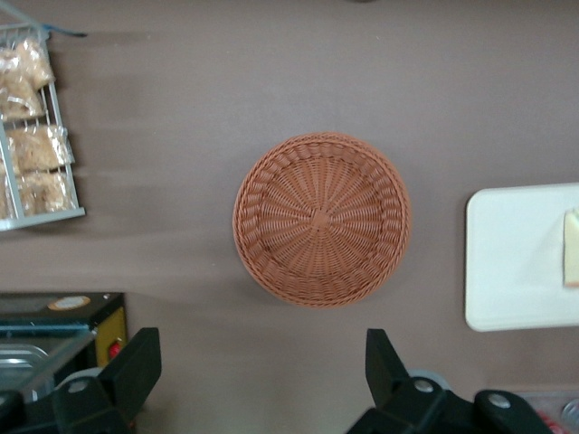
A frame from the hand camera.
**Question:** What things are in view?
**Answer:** Woven basket, wire rack with wrapped food, white board, toaster-like appliance, gripper fingers

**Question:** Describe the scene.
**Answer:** A round woven wicker basket sits in the middle of a plain grey-brown surface. To the left are a wire rack of plastic-wrapped food and a black and yellow appliance, and to the right is a white board with a pale item on it. Two black gripper fingers show at the bottom.

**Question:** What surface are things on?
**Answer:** They are on a plain grey-brown surface.

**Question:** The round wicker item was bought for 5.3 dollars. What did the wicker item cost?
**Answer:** 5.3 dollars

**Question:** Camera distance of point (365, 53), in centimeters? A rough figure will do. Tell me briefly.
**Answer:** 59 cm from the camera.

